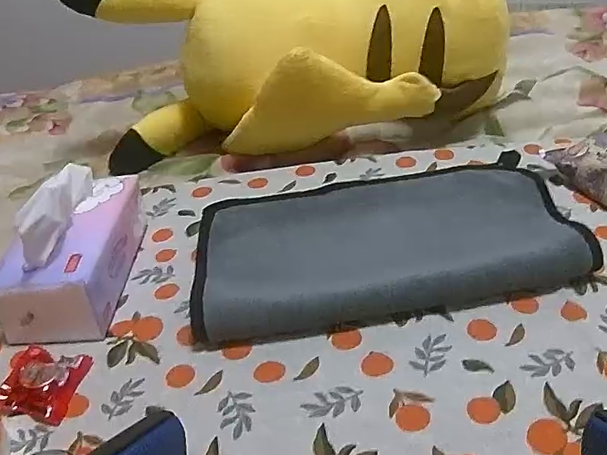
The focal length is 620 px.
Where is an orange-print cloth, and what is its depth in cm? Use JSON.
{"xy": [382, 446], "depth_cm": 34.8}
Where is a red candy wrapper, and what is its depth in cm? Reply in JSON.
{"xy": [43, 379], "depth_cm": 37.3}
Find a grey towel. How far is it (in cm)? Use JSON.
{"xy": [390, 251], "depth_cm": 47.4}
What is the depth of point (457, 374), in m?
0.390
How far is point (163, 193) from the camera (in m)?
0.600
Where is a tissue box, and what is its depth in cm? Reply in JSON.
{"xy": [70, 263], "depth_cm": 40.5}
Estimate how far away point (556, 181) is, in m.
0.584
